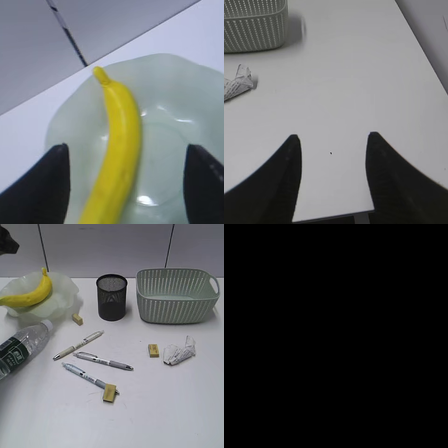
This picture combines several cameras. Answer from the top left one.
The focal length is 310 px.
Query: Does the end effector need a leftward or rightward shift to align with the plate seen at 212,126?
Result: right
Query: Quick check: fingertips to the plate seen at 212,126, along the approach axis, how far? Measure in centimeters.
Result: roughly 19.3 cm
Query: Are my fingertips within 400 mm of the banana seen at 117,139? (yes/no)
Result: yes
